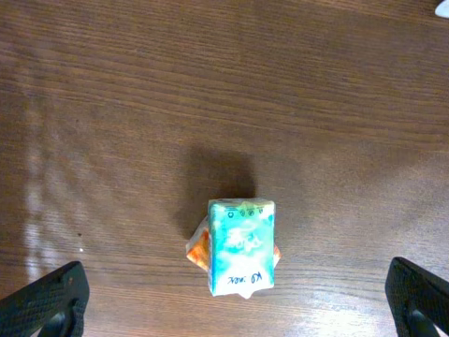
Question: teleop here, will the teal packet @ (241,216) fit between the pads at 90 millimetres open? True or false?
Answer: True.

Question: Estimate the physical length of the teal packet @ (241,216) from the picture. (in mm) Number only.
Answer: 80

